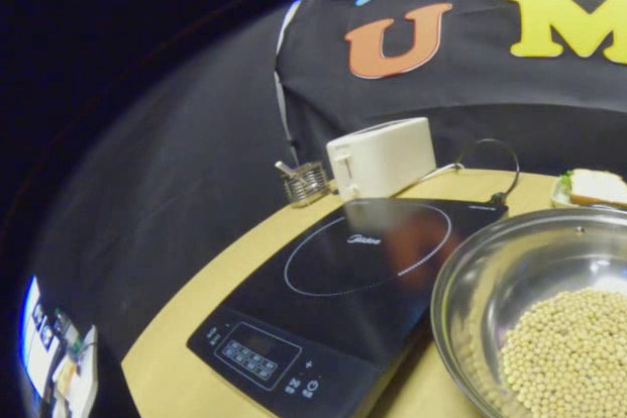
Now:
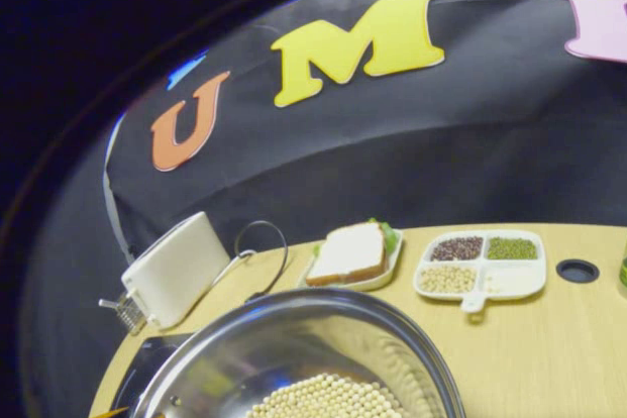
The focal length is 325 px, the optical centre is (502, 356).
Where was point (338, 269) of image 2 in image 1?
[602, 199]
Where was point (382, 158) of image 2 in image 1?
[611, 127]
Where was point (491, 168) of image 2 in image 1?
out of view
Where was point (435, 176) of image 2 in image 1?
out of view
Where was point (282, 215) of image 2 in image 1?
[495, 147]
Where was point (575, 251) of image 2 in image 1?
out of view
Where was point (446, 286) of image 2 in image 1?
out of view
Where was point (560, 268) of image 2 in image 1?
out of view
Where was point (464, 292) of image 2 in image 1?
out of view
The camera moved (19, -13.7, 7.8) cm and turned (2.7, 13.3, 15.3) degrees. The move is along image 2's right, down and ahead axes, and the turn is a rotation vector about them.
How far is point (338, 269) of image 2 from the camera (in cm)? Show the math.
Match in image 1: (602, 199)
Lens distortion: too large to triangulate
Estimated depth: about 37.1 cm
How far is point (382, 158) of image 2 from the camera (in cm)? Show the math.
Match in image 1: (611, 127)
Lens distortion: too large to triangulate
Estimated depth: about 48.6 cm
